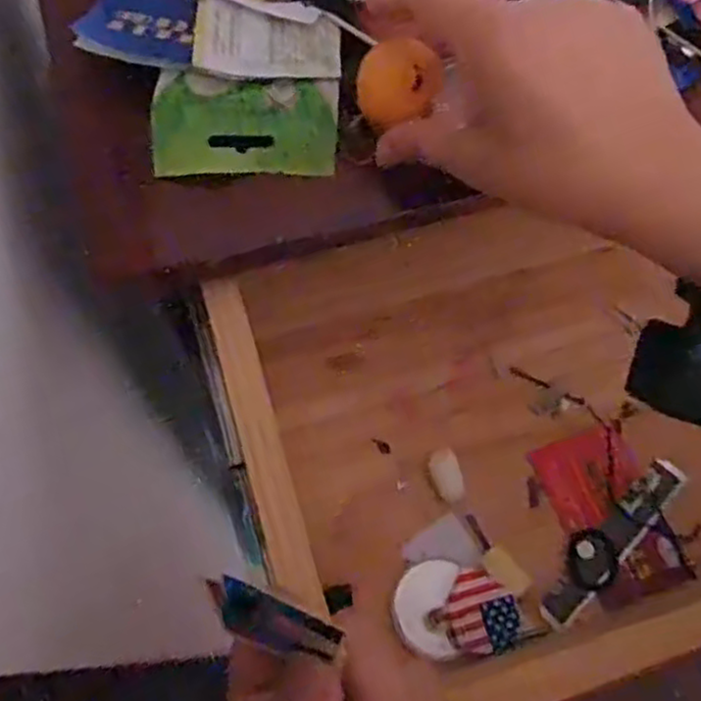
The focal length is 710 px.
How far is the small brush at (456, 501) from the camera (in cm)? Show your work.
Edge pixels: (433, 452), (520, 598)
Actual span parallel to the image plane: about 8.9 cm
Span in pixels = sqrt((520 - 433)^2 + (598 - 452)^2) = 170 px
Depth = focal length * actual span / span in pixels = 710 * 8.9 / 170 = 37.2 cm
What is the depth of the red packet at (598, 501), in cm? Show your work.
Edge pixels: (596, 427), (636, 599)
Actual span parallel to the image plane: about 9.5 cm
Span in pixels = sqrt((636 - 596)^2 + (599 - 427)^2) = 177 px
Depth = focal length * actual span / span in pixels = 710 * 9.5 / 177 = 38.1 cm
